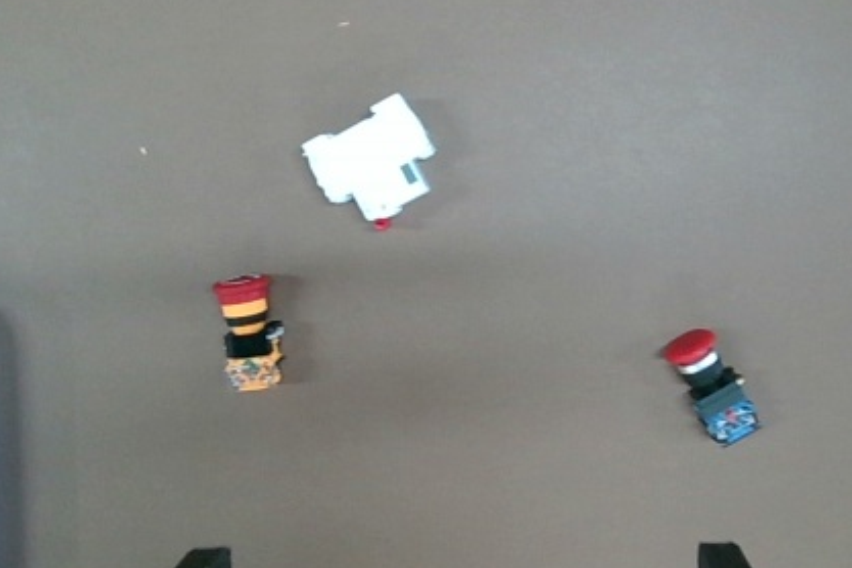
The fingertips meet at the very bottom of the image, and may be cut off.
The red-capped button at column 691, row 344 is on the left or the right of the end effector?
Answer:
right
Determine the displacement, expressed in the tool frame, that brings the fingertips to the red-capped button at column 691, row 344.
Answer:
Right 5.4 in, down 1.5 in, forward 15.3 in.
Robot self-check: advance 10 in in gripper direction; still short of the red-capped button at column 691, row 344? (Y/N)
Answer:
Y.
